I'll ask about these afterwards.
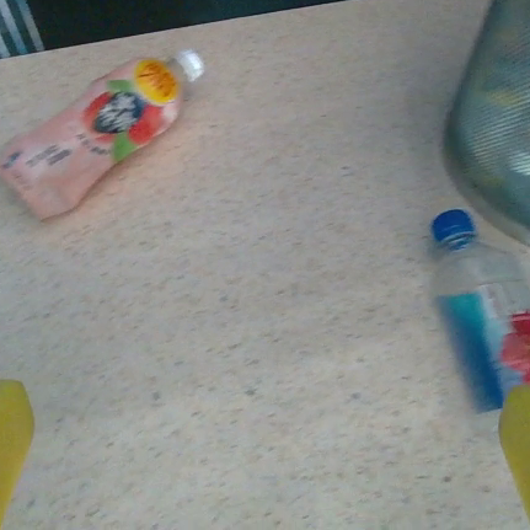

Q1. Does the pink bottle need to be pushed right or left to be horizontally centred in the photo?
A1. right

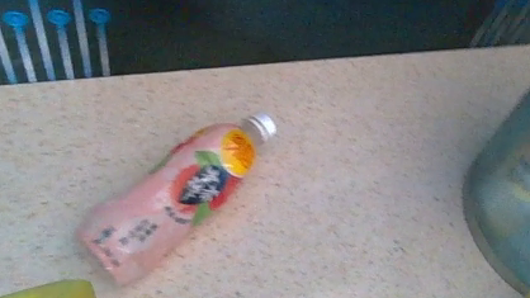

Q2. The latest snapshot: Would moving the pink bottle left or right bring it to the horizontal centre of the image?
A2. right

